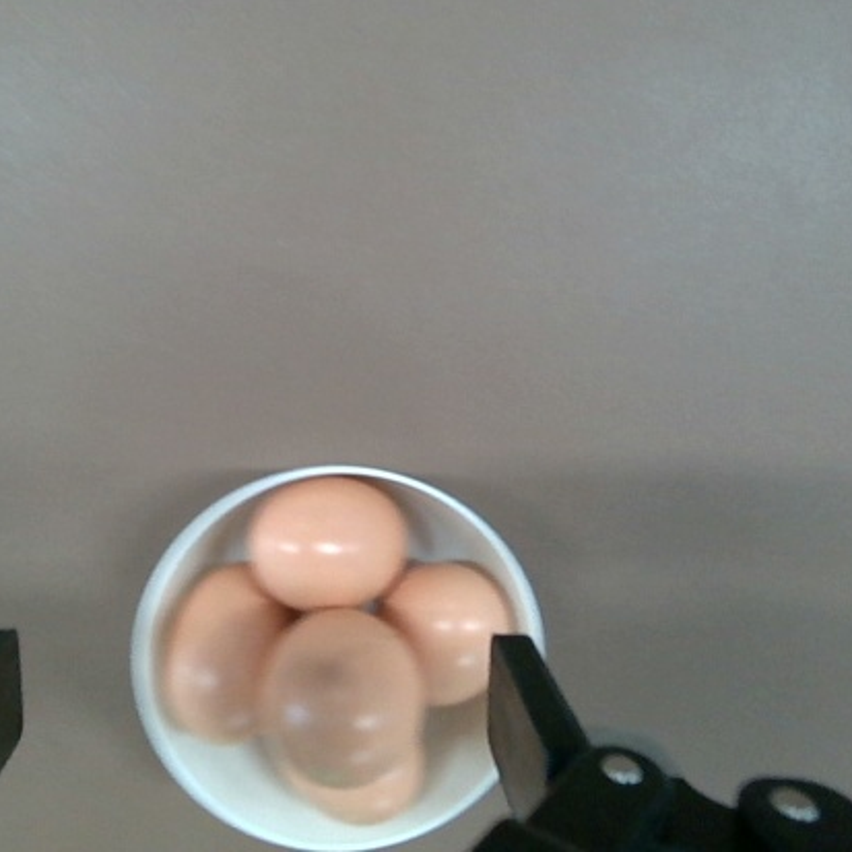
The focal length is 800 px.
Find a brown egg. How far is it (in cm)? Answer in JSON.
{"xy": [324, 533], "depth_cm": 22.9}
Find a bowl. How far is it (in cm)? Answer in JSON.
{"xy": [234, 780], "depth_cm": 24.3}
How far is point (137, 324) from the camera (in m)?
0.268
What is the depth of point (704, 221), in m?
0.266
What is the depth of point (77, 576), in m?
0.274
